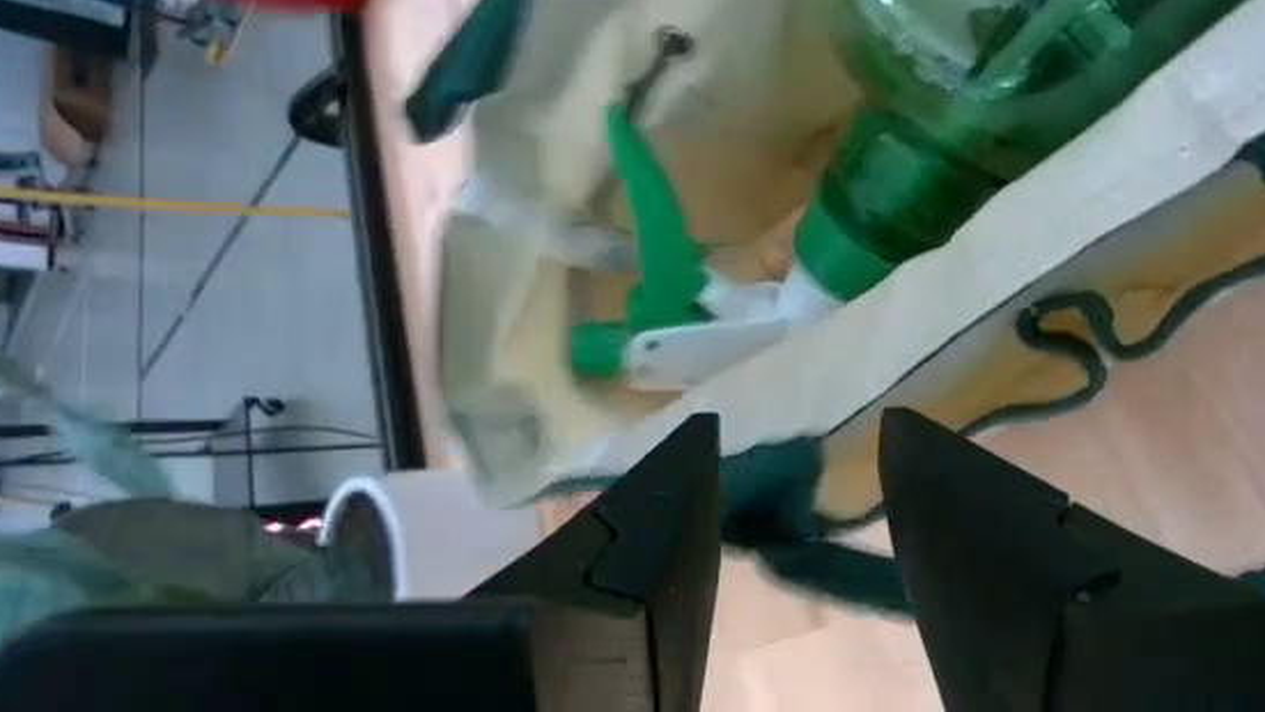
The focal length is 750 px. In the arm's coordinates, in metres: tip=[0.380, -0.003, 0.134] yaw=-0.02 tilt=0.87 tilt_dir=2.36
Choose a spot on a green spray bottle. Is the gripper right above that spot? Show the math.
Green spray bottle: at (949, 138)
Spot straight below the gripper: (850, 438)
Error right in the image ≈ 0.011 m
Error up in the image ≈ 0.057 m
Image right, in the arm's axes = (cos(yaw), sin(yaw)) = (cos(-0.02), sin(-0.02)) = (1.000, -0.020)
Image up, in the arm's axes = (-sin(yaw), cos(yaw)) = (0.020, 1.000)
Move = error right · image right + error up · image up = 0.011 · (1.000, -0.020) + 0.057 · (0.020, 1.000) = (0.012, 0.057) m
Goal = tip + move = (0.380, -0.003) + (0.012, 0.057) = (0.392, 0.054) m
Length of the move = √(0.012² + 0.057²) = 0.058 m
Lined up (within 0.02 m)? 0.058 ≥ 0.02, so no
